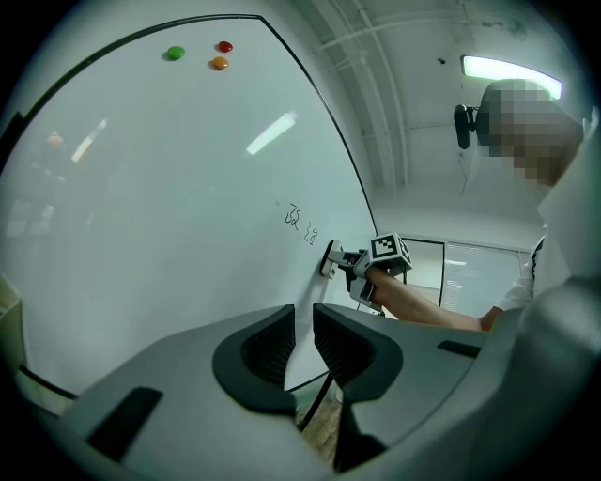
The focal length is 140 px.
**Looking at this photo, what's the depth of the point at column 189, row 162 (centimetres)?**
14.5

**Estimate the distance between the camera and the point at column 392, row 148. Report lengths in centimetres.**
178.1

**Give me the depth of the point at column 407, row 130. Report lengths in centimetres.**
146.1

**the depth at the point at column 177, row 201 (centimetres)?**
14.1

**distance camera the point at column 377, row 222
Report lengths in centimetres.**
223.4

